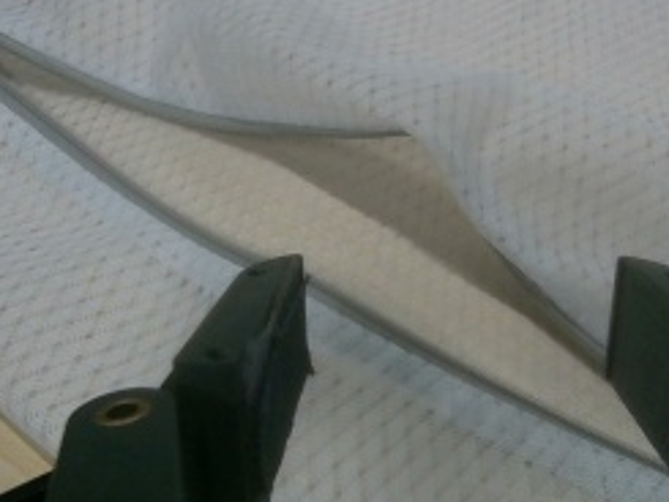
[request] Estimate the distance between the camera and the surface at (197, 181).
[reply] It's 20.2 centimeters away.
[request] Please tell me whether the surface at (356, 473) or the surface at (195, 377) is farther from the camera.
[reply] I'd go with the surface at (356, 473).
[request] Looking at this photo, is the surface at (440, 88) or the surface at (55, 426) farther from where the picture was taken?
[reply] The surface at (440, 88) is further.
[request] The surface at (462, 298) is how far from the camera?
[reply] It's roughly 17.7 centimeters from the lens.
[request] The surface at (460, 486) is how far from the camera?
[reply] I'd say 15.1 centimeters.
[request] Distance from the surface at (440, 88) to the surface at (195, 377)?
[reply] I get 14.7 centimeters.
